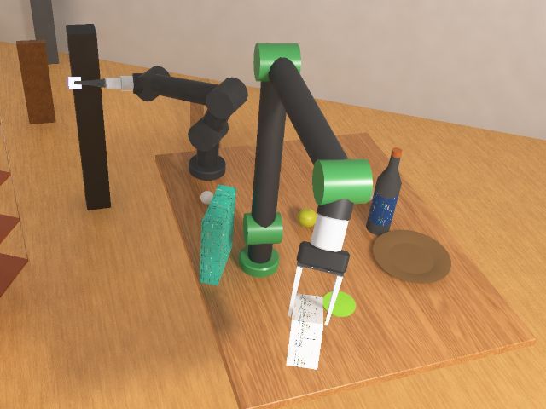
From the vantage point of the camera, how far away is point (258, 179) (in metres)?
1.654

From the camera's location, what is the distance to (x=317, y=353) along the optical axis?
1218 mm

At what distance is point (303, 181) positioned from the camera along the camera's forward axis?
221.4 cm

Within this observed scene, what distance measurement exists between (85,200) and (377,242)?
2.029 m

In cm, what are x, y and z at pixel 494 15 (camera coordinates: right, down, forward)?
(142.1, -121.3, 405.4)

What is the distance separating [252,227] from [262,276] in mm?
168

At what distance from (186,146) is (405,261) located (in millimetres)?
2351

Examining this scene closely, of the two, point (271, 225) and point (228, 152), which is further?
point (228, 152)

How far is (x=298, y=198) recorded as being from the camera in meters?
2.133

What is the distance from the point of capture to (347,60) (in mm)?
4438

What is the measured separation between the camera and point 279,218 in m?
1.748

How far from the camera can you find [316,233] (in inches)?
49.43

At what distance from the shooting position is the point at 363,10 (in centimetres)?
420.5

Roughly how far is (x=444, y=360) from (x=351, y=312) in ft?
0.891

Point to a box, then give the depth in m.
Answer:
(217, 234), 1.661 m

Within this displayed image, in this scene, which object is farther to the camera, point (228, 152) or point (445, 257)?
point (228, 152)

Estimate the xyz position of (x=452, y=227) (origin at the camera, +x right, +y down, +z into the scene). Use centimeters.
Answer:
(102.3, 13.4, 359.8)

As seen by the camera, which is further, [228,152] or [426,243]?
[228,152]

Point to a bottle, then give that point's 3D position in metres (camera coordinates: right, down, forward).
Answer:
[385,196], at (0.341, -0.025, 1.923)
